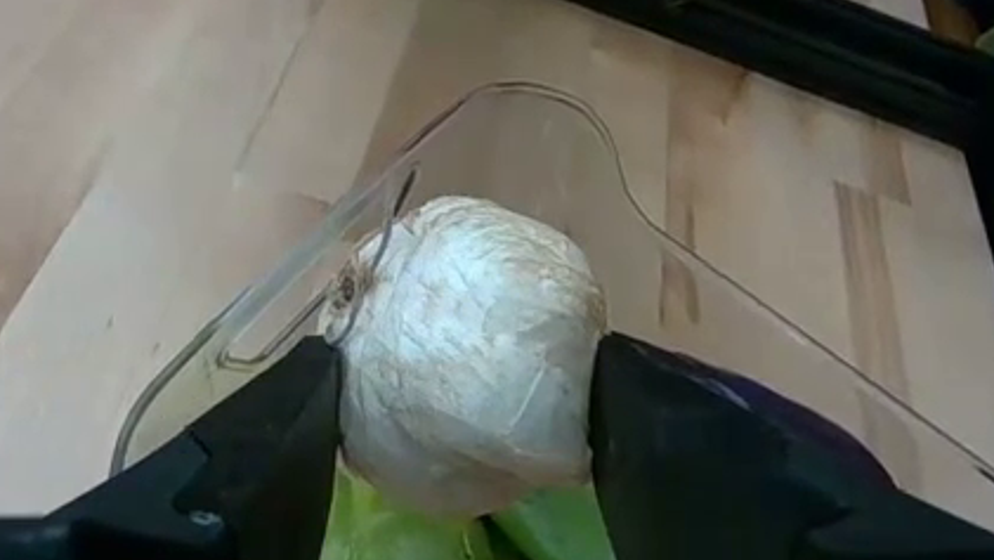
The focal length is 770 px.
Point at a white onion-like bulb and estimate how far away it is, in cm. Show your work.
Location: (468, 343)
Edges: (440, 514), (477, 199)
Size in pixels = sqrt((477 - 440)^2 + (514 - 199)^2) = 317 px
Physical size: about 4.2 cm
Distance from the camera = focal length * physical size / size in pixels = 770 * 4.2 / 317 = 10.2 cm
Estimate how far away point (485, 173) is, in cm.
34.1
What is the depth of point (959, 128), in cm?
43.0
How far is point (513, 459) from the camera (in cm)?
9.3
